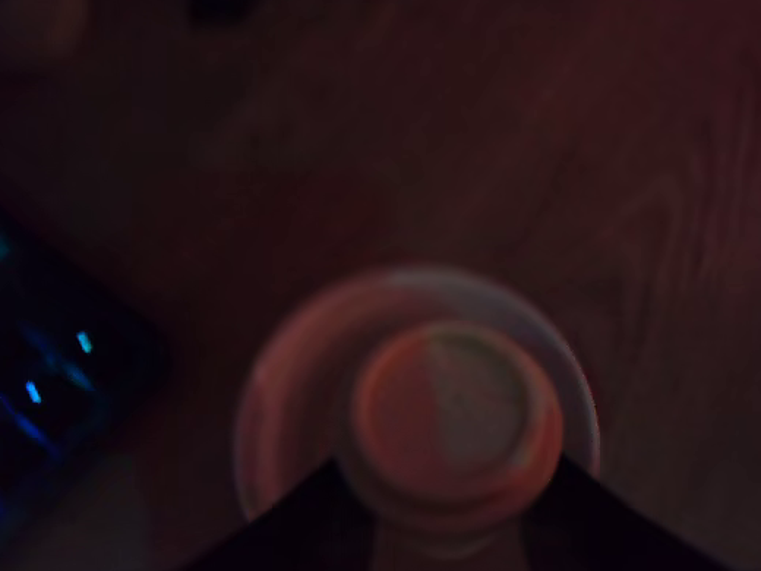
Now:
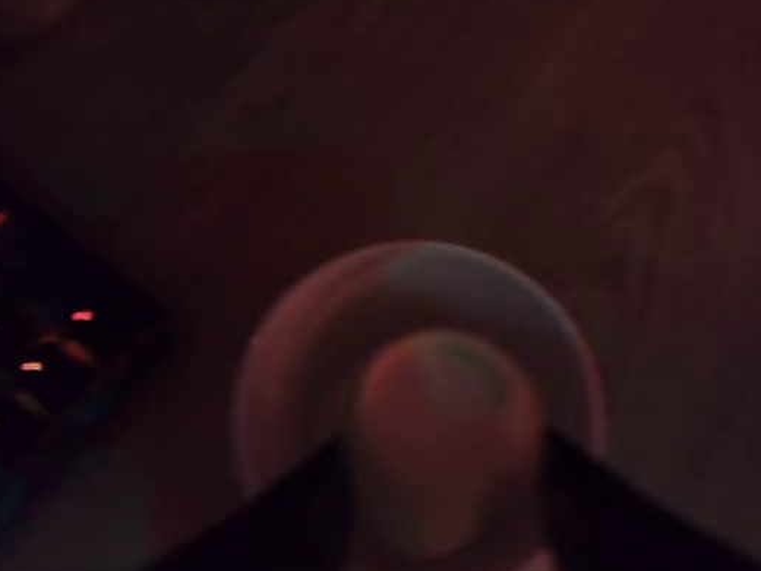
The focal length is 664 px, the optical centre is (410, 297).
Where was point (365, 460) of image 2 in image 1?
moved
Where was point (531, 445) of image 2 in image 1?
moved
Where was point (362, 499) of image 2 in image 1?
moved
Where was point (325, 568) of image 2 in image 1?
on the gripper
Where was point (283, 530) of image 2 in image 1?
on the gripper
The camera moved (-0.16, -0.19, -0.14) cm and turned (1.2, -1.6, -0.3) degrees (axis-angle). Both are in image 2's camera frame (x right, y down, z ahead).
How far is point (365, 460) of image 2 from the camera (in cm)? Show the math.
In image 1: it moved, so can't triangulate
Depth: about 12.5 cm
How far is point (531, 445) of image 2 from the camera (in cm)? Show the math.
In image 1: it moved, so can't triangulate
Depth: about 12.8 cm
